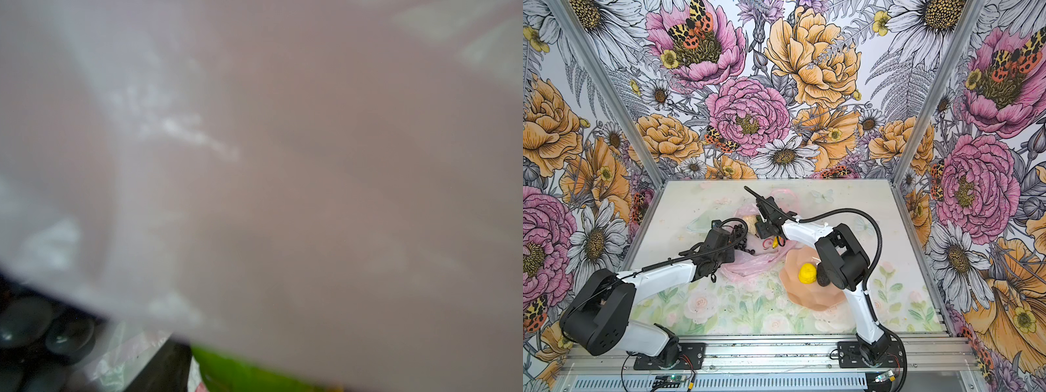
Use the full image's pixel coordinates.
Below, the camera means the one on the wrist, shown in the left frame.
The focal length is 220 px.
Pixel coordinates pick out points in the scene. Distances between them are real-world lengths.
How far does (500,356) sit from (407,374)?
59 mm

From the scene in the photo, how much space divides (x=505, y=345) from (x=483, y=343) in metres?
0.01

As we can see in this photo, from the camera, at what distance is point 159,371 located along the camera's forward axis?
2.51 inches

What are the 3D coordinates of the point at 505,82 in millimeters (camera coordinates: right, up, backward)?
(190, 82, -170)

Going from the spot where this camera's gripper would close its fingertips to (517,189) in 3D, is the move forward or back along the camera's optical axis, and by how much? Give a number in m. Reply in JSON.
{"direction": "forward", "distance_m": 0.058}

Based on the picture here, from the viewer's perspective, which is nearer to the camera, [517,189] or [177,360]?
[177,360]

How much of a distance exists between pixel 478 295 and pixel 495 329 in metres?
0.02

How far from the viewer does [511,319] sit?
0.13 metres

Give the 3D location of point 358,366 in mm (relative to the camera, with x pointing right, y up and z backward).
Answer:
(31, -51, -67)

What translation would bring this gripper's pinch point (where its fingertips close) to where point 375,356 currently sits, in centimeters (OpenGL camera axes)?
(6.8, -3.6, -3.6)

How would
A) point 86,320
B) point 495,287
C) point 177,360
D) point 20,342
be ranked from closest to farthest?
point 177,360, point 20,342, point 86,320, point 495,287

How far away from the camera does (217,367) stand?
68 mm

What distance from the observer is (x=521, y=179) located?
0.496ft

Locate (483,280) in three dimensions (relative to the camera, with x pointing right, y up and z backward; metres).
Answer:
(0.145, -0.051, -0.136)

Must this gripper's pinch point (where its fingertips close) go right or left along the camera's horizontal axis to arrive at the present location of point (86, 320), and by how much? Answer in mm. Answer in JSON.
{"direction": "left", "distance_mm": 93}

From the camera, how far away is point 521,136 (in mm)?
159

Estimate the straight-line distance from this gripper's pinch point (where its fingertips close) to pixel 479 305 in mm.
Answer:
144

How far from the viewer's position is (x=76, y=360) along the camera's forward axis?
116 mm

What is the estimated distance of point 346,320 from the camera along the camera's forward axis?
0.13 m

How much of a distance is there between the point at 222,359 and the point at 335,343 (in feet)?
0.30

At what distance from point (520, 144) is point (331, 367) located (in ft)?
0.65

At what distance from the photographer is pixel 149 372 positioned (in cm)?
6.4

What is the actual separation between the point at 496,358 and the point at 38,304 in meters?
0.25

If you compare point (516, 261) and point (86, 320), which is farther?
point (516, 261)

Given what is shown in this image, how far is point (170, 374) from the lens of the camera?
6.4 centimetres

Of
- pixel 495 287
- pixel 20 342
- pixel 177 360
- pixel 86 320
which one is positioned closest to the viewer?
pixel 177 360

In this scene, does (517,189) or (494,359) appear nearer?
(494,359)
